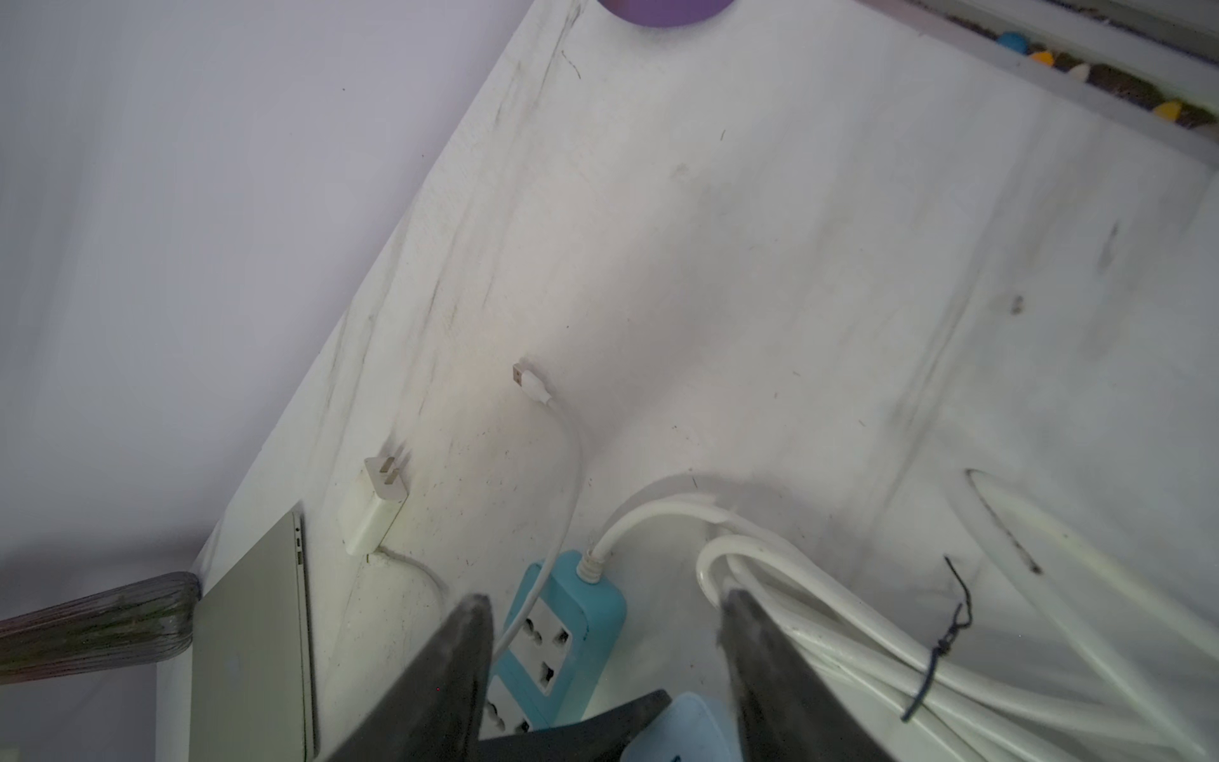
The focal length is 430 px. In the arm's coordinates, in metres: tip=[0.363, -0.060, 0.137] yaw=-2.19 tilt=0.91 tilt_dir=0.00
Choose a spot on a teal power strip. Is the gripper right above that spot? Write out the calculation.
Teal power strip: pixel (594, 610)
Spot straight below the gripper: (757, 556)
Gap right in the image ~ -0.080 m
Gap up in the image ~ -0.030 m
Image right, in the arm's axes = (cos(yaw), sin(yaw)) = (cos(-2.19), sin(-2.19)) = (-0.580, -0.814)
Image up, in the arm's axes = (-sin(yaw), cos(yaw)) = (0.814, -0.580)
Move = gap right * image right + gap up * image up = -0.080 * (-0.580, -0.814) + (-0.030) * (0.814, -0.580) = (0.022, 0.083) m
Target = tip + move = (0.363, -0.060) + (0.022, 0.083) = (0.385, 0.023) m
Length of the move = sqrt(0.022**2 + 0.083**2) = 0.086 m
Lined up (within 0.02 m)? 0.086 >= 0.02, so no
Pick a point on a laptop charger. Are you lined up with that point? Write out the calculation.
Laptop charger: pixel (373, 505)
Spot straight below the gripper: (757, 556)
Gap right in the image ~ -0.292 m
Gap up in the image ~ 0.009 m
Image right, in the arm's axes = (cos(yaw), sin(yaw)) = (cos(-2.19), sin(-2.19)) = (-0.580, -0.814)
Image up, in the arm's axes = (-sin(yaw), cos(yaw)) = (0.814, -0.580)
Move = gap right * image right + gap up * image up = -0.292 * (-0.580, -0.814) + 0.009 * (0.814, -0.580) = (0.177, 0.232) m
Target = tip + move = (0.363, -0.060) + (0.177, 0.232) = (0.540, 0.172) m
Length of the move = sqrt(0.177**2 + 0.232**2) = 0.292 m
Lined up (within 0.02 m)? 0.292 >= 0.02, so no
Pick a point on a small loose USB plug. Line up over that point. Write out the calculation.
Small loose USB plug: pixel (524, 380)
Spot straight below the gripper: (757, 556)
Gap right in the image ~ -0.152 m
Gap up in the image ~ 0.091 m
Image right, in the arm's axes = (cos(yaw), sin(yaw)) = (cos(-2.19), sin(-2.19)) = (-0.580, -0.814)
Image up, in the arm's axes = (-sin(yaw), cos(yaw)) = (0.814, -0.580)
Move = gap right * image right + gap up * image up = -0.152 * (-0.580, -0.814) + 0.091 * (0.814, -0.580) = (0.162, 0.071) m
Target = tip + move = (0.363, -0.060) + (0.162, 0.071) = (0.525, 0.011) m
Length of the move = sqrt(0.162**2 + 0.071**2) = 0.177 m
Lined up before the move (within 0.02 m)? 0.177 >= 0.02, so no
